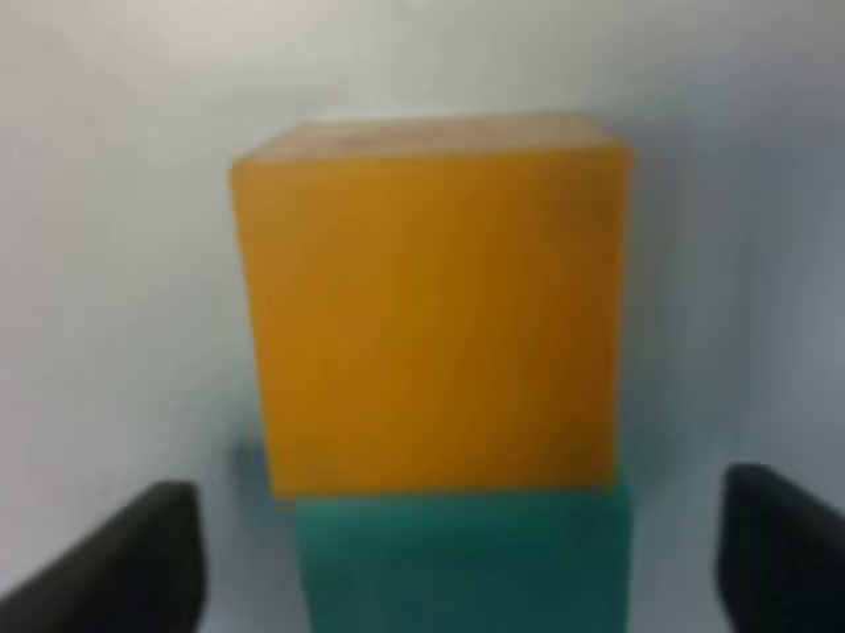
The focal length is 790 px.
Prompt: How far is the loose teal-green cube at [462, 561] from where the picture was taken in centimeters? Format: JSON
Response: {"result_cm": 10.0}

